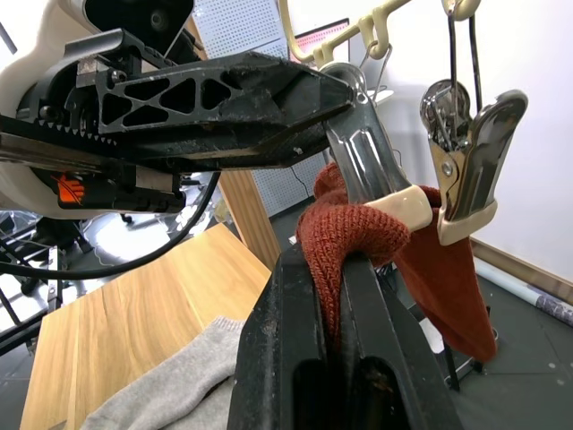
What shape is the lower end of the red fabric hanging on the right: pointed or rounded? Rounded
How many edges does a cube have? Twelve edges
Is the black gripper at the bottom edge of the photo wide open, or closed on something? Closed on something
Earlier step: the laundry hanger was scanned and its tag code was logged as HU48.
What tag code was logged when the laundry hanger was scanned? The logged tag code was HU48.
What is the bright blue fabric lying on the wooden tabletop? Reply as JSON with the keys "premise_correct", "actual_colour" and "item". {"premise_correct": false, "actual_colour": "light grey", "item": "knitted fabric"}
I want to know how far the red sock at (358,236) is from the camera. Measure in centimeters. 7.9 cm
